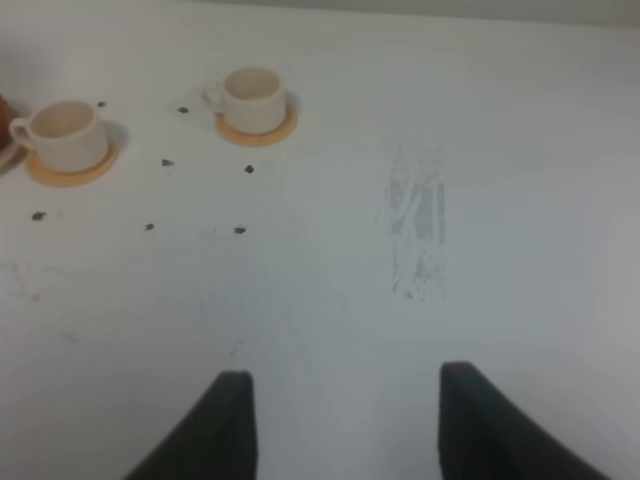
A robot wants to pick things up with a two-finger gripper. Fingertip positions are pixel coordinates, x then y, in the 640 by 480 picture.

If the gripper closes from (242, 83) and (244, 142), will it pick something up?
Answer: Yes

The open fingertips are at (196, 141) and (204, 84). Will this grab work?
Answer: No

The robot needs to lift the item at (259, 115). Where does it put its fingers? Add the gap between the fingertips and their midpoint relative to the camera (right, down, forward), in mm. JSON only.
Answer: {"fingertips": [[199, 110], [296, 105]], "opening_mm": 86, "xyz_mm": [-62, -122, 541]}

